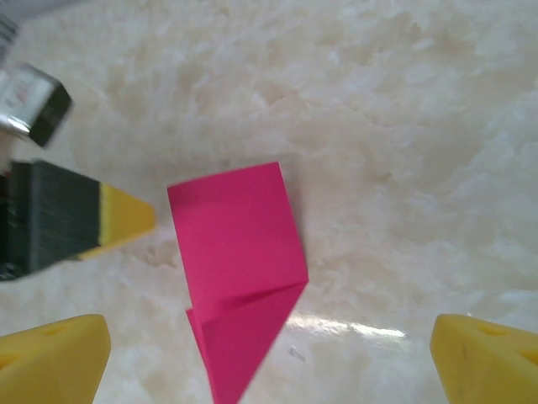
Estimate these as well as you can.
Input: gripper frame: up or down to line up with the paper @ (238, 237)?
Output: down
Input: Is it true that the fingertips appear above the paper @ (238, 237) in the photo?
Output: no
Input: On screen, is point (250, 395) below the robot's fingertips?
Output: yes
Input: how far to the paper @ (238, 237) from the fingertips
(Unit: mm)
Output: 162
